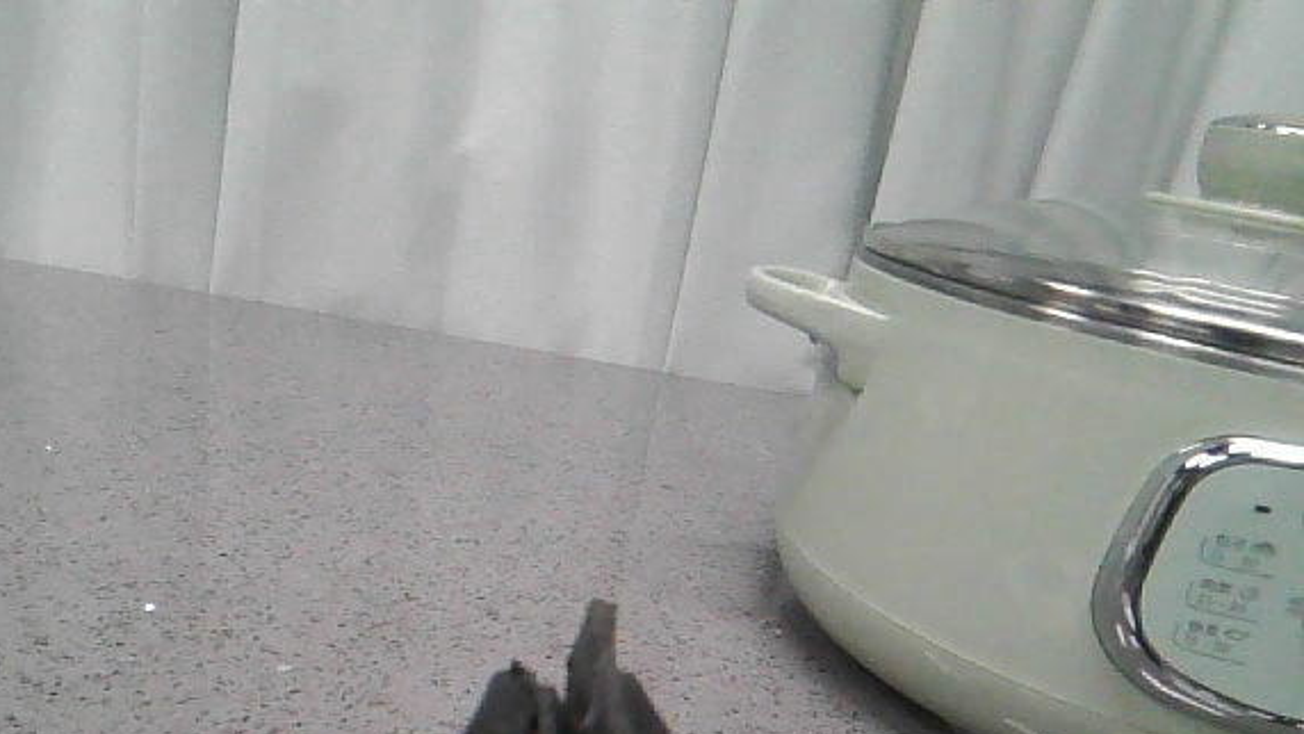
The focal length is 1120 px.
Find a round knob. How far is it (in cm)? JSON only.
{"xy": [1252, 160], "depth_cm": 34.7}
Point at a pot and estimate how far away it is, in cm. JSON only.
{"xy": [1077, 525], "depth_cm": 29.3}
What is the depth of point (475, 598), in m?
0.383
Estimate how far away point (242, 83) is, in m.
0.721
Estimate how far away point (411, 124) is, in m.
0.732
